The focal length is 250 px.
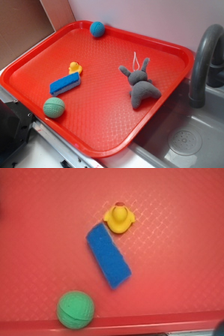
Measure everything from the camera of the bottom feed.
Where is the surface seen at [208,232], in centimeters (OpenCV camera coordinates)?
(11.9, -2.4, 30.2)

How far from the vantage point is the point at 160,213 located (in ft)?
1.00

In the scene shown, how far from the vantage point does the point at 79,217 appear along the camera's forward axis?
0.999 feet

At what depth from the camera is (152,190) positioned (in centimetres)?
30.8

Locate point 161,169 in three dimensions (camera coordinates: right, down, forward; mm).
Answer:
(62, -104, 311)

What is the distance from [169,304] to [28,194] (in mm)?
218

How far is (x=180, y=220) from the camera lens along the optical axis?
0.30m

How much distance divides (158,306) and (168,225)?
3.89 inches

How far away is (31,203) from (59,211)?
0.120 feet

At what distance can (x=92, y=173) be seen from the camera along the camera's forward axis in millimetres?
312

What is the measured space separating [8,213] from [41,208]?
0.136 feet

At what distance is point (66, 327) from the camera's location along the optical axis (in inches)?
10.71

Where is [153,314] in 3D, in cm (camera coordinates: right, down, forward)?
(4.9, 7.4, 29.0)

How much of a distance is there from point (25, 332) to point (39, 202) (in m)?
0.15

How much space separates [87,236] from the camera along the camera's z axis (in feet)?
0.92

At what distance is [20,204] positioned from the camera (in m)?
0.31

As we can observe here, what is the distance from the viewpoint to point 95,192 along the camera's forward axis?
1.012 ft

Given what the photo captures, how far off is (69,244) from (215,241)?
17.9cm
